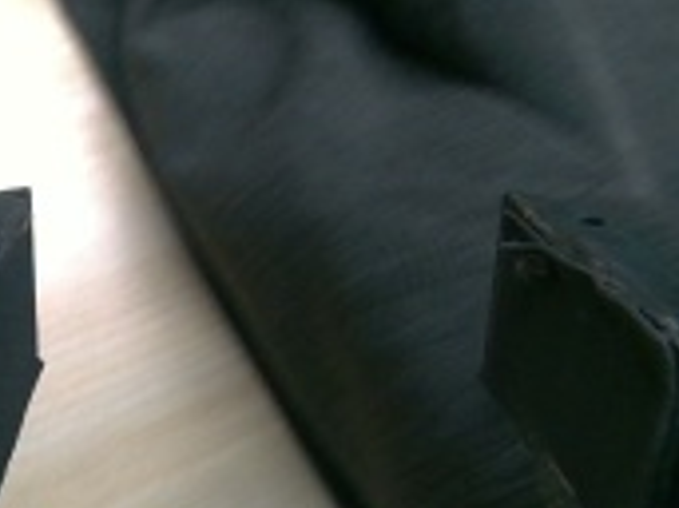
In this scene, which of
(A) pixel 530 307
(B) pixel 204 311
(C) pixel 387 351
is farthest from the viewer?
(B) pixel 204 311

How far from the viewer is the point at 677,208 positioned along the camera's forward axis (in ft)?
0.534

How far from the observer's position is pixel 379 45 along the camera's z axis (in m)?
0.175

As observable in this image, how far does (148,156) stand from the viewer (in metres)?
0.176

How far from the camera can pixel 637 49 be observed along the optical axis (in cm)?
18.7

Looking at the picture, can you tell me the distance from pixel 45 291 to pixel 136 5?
0.215ft

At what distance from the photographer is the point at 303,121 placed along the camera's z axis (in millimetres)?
152

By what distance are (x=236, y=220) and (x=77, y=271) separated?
3.3 cm

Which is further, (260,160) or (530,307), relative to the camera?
(260,160)

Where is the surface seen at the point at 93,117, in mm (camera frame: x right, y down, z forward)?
(-52, -29, 175)

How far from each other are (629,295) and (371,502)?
0.249ft

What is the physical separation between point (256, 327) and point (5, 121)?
67 mm

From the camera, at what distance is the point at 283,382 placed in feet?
0.509

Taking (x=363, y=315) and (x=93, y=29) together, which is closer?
(x=363, y=315)

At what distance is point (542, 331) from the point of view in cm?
9.4

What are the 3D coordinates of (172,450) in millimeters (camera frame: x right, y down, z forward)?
(-30, 34, 150)

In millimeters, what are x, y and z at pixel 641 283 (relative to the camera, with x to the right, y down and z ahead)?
(27, 3, 84)

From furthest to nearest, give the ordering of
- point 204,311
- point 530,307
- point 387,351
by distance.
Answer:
point 204,311 → point 387,351 → point 530,307

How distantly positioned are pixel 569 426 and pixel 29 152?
119mm

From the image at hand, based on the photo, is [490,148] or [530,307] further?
[490,148]

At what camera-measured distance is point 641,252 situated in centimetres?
9.1

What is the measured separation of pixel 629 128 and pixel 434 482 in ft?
0.245

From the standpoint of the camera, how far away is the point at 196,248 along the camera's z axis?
17.1 cm
